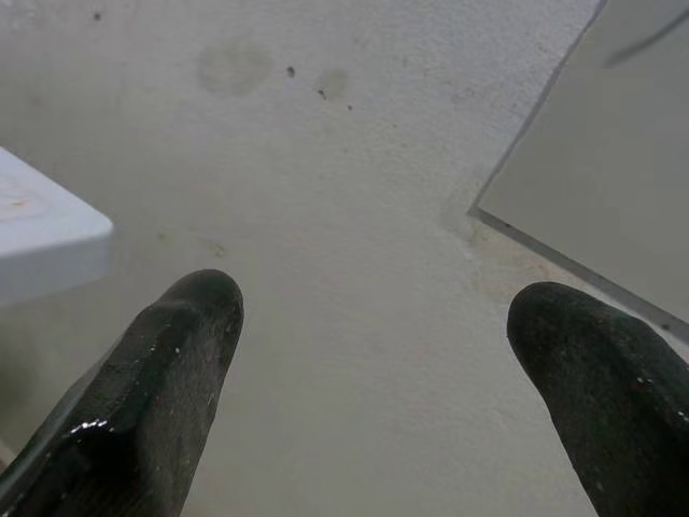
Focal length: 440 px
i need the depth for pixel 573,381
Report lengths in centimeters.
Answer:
7.9 cm
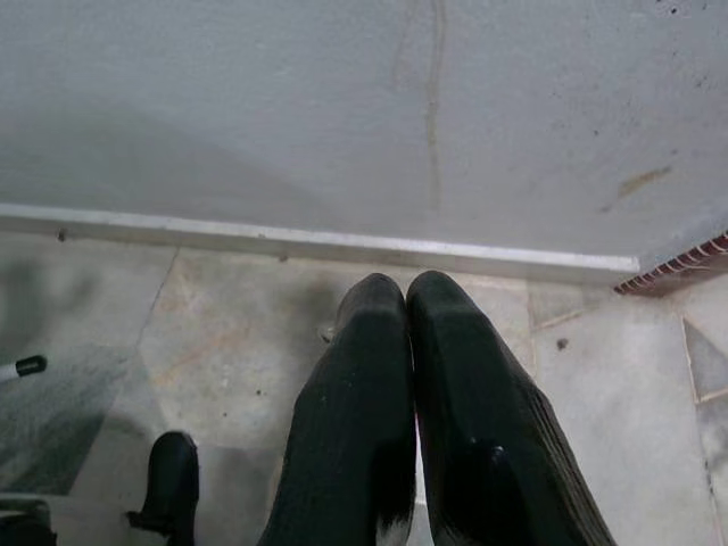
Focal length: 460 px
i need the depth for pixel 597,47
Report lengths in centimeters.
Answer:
28.9 cm
